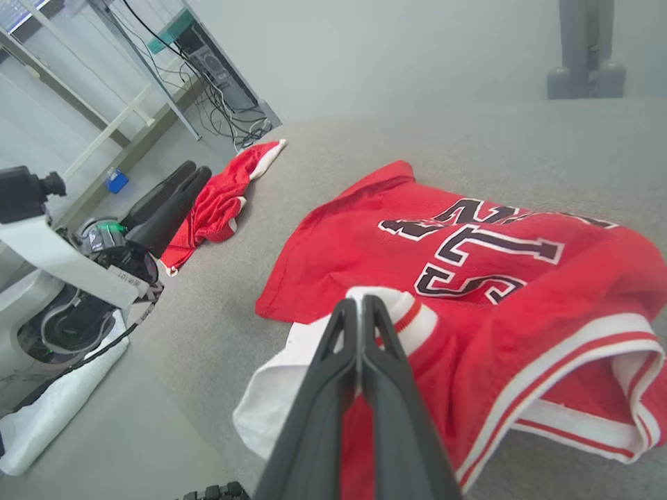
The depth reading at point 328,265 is 13.0 inches.
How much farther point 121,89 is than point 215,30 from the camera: 56.3 inches.
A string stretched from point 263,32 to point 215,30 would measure 8.0 inches.
